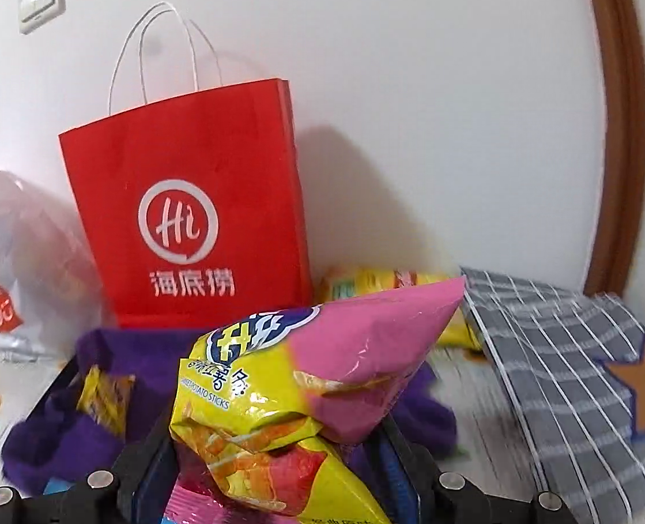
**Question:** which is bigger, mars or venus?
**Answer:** venus

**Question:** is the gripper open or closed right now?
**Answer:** it's partly open, with its fingers apart around a snack bag.

**Question:** Is the spot at (193, 321) farther from the camera than the spot at (489, 406)?
**Answer:** Yep

**Question:** Give an estimate of the distance between the spot at (204, 281) and the spot at (489, 406).
**Answer:** Roughly 299 mm.

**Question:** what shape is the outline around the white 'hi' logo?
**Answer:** it's a circle.

**Question:** From the camera's point of view, is the spot at (54, 146) or the spot at (153, 230) farther away?
**Answer:** The spot at (54, 146) is more distant.

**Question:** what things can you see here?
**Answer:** a paper carrier bag, snack packets, purple cloth, a checked grey cloth, a plastic bag and gripper fingers

